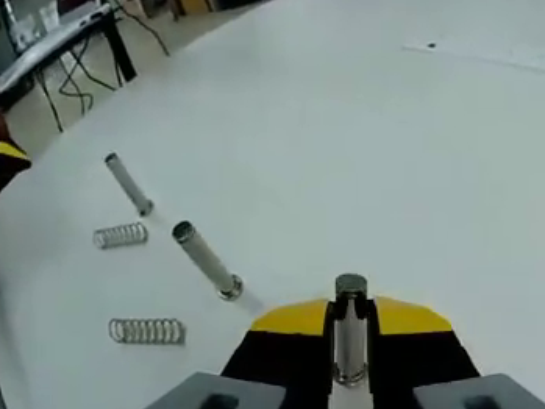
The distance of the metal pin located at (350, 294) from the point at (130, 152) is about 327 mm.
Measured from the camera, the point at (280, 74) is 395 mm away.
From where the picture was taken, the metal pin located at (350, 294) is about 121 mm away.
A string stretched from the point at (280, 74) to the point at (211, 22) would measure 4172 mm.
